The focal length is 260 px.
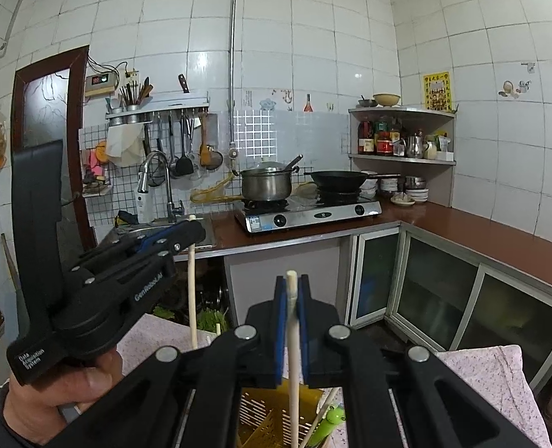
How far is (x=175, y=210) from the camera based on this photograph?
1309 mm

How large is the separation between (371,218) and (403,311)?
0.605 metres

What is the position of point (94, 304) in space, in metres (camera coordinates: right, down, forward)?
(-0.086, 0.039, 0.095)

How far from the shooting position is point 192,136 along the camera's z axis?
1.308 meters

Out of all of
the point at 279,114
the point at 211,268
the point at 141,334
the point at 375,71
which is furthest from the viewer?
the point at 375,71

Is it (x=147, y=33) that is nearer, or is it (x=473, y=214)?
(x=147, y=33)

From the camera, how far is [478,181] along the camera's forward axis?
4.005ft

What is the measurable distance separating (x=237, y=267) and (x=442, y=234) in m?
0.951

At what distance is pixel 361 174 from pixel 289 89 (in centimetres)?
70.6

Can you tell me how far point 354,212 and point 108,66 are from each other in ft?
5.341

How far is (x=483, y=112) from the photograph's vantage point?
3.514 feet

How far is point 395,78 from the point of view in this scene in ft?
5.461

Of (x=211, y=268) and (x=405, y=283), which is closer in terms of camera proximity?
(x=211, y=268)

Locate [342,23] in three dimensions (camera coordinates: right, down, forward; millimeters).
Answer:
(463, -1461, 1410)

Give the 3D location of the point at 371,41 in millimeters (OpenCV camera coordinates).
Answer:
(723, -1407, 1515)

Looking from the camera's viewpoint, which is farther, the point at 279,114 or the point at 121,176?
the point at 279,114

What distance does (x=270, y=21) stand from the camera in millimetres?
1278

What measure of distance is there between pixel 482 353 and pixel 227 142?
58.49 inches

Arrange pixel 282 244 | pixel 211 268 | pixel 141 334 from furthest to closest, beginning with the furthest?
1. pixel 211 268
2. pixel 282 244
3. pixel 141 334

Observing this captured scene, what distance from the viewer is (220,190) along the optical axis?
1477mm

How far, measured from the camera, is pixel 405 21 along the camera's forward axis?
1.396 metres

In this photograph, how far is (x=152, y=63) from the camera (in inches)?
45.48

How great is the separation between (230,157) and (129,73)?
812 millimetres
